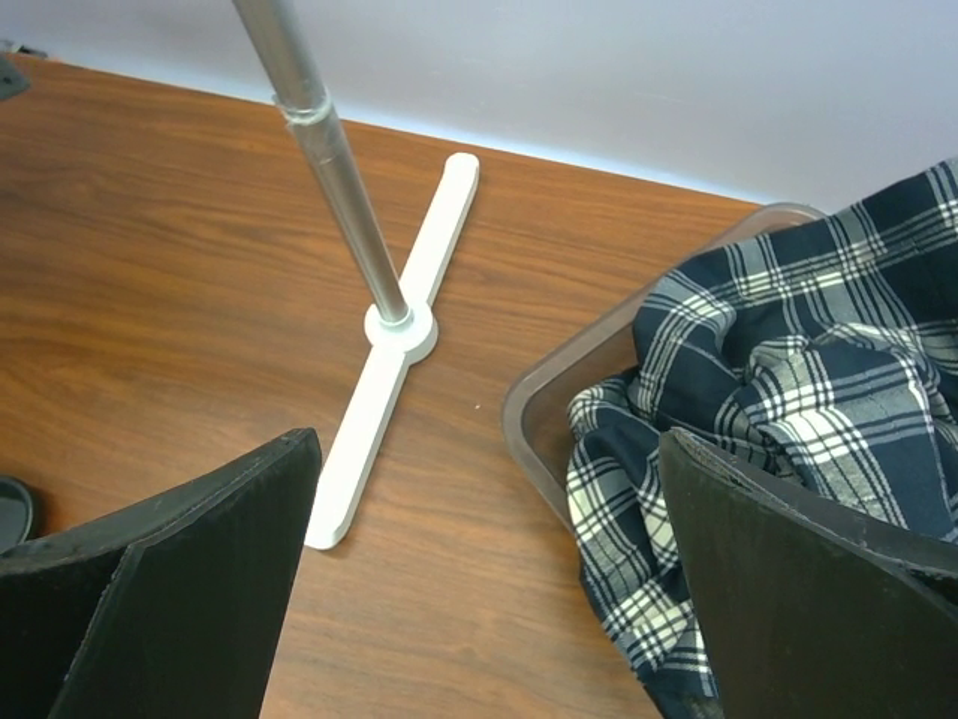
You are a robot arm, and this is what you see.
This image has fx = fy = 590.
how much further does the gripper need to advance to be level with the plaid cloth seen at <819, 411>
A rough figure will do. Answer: Approx. 80 mm
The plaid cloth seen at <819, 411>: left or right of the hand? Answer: Right
